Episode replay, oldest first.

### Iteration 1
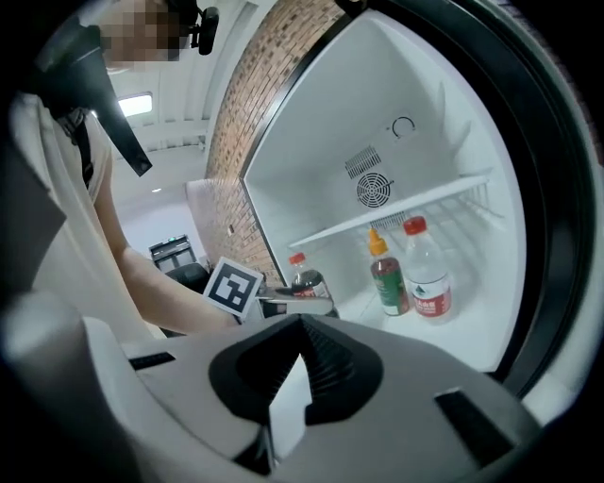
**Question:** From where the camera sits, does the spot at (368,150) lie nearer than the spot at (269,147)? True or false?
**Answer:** false


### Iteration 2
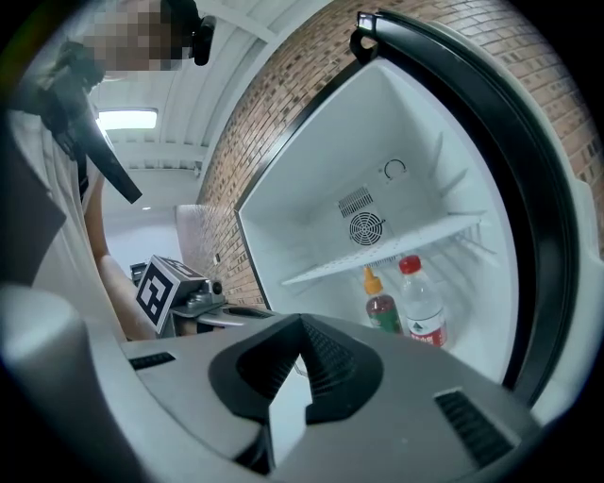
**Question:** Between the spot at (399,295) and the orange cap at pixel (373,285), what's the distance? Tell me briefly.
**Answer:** approx 0.143 m


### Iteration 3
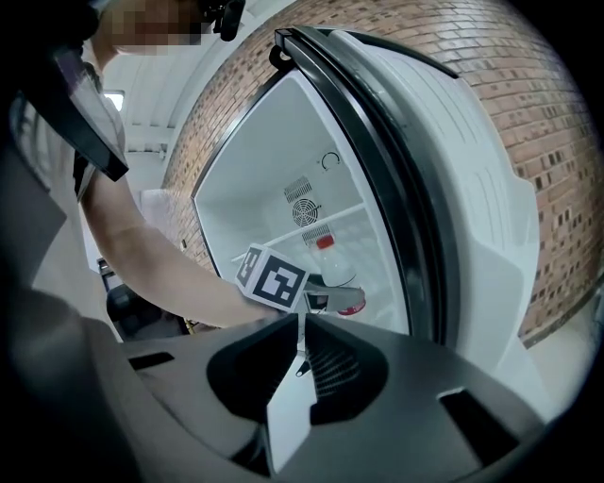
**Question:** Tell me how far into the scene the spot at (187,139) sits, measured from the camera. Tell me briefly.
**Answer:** 0.892 m, roughly.


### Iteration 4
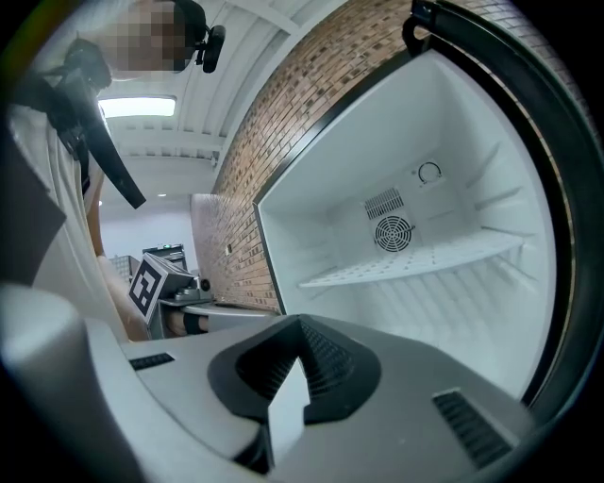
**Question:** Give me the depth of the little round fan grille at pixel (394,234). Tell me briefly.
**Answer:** 0.284 m, roughly.

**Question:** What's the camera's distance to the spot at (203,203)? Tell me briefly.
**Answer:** Maybe 2.384 m.

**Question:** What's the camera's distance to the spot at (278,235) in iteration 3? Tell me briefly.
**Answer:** The depth is 0.463 m.

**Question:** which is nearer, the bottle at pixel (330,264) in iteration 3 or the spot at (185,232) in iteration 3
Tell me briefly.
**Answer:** The bottle at pixel (330,264) in iteration 3 is closer to the camera.

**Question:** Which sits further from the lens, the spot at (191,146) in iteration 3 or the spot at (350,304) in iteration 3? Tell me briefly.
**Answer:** The spot at (191,146) in iteration 3 sits farther back.

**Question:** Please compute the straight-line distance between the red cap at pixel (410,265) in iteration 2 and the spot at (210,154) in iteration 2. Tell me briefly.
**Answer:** Approximately 1.876 m.

